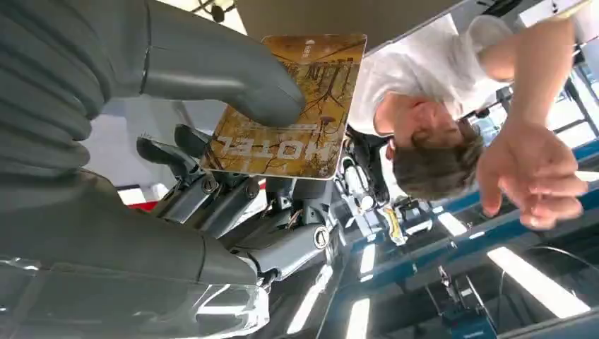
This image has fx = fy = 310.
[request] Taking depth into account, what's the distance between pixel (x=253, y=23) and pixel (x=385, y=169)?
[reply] 5.6 ft.
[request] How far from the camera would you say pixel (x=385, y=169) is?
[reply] 6.4 ft.
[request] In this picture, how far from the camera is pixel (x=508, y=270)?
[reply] 8.8 ft.
